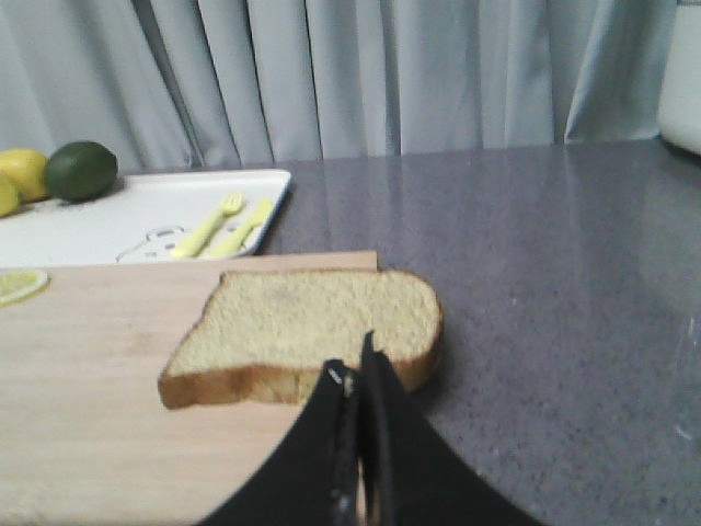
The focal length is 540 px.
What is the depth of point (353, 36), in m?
0.726
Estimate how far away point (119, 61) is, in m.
0.735
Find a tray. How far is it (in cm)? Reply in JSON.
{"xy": [135, 224], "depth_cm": 56.8}
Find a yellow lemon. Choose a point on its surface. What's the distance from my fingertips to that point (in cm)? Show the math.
Where the fingertips would meet: pixel (360, 398), depth ≈ 11.7 cm
Yellow lemon: pixel (23, 164), depth ≈ 63.5 cm
Forward = object depth − fingertip depth = 63.5 − 11.7 = 51.8 cm
Right of the fingertips ≈ -38.0 cm
Down from the fingertips ≈ -13.1 cm
Total distance = √(forward² + right² + down²) = √(51.8² + (-38.0)² + (-13.1)²) = 65.6 cm
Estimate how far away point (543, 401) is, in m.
0.276
